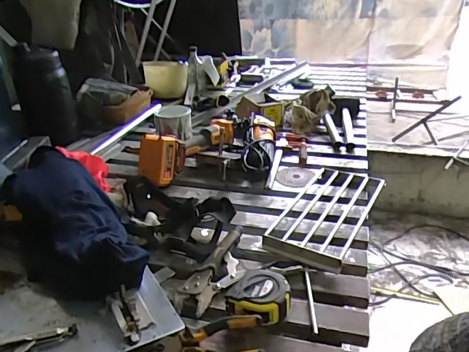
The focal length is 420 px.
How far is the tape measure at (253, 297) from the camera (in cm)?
62.9
